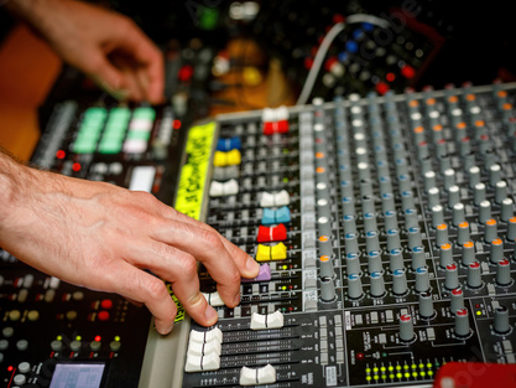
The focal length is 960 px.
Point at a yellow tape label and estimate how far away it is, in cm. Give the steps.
Pixel: (194, 181)
Edges: (175, 320), (204, 124)
Size in the image = sqrt((204 - 175)^2 + (320 - 124)^2) = 198 px
Real size ≈ 15.0 cm
Distance = focal length * real size / size in the image = 960 * 15.0 / 198 = 72.7 cm
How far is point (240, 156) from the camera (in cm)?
73.3
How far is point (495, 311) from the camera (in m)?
0.567
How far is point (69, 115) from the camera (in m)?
0.831
